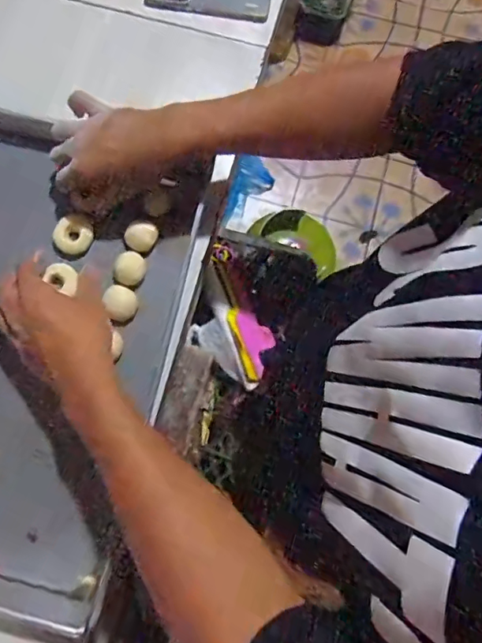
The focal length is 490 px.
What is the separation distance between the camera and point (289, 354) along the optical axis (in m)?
0.676

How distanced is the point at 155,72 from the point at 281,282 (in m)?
0.347

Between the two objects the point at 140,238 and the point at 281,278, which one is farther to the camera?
the point at 281,278

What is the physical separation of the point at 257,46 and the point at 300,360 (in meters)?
0.415

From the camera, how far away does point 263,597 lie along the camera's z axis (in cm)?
39.2

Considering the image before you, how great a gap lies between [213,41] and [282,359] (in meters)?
0.429

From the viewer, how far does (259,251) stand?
0.710m

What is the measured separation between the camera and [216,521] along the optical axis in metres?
0.415

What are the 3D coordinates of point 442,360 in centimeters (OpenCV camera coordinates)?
(11.0, 1.7, 29.0)

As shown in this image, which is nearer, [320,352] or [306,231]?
[320,352]

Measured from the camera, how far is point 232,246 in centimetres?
70.3

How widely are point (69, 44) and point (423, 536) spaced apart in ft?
2.168

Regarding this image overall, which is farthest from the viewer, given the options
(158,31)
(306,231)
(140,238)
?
(306,231)

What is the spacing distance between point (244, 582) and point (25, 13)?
67.9 cm

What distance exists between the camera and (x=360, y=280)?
69.4 cm

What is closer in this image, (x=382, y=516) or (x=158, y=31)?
(x=382, y=516)

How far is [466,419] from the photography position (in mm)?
271

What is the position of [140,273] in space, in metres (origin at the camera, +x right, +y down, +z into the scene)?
(-0.110, -0.055, 0.521)

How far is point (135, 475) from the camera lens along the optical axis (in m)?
0.414

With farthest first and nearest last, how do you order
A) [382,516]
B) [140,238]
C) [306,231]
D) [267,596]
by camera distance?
[306,231], [140,238], [267,596], [382,516]

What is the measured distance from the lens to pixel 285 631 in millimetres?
378

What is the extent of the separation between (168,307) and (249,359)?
147 millimetres

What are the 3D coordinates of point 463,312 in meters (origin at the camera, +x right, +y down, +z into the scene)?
(0.120, -0.009, 0.282)
